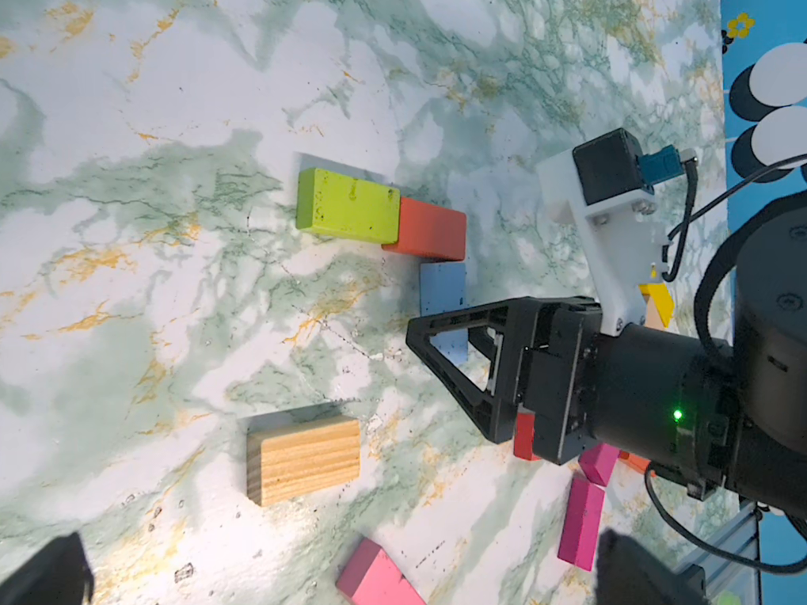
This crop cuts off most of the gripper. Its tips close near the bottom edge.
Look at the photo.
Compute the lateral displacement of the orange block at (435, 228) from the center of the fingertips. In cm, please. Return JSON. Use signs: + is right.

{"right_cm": 6.4}

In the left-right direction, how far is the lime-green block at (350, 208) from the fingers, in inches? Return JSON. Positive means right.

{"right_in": 0.4}

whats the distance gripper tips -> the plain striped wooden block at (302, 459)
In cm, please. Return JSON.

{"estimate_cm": 17.1}

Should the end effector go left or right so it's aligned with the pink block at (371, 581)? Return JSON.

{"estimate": "right"}

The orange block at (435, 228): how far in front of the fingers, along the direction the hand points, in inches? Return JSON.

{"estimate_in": 9.3}

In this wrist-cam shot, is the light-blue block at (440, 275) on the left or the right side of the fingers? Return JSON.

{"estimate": "right"}

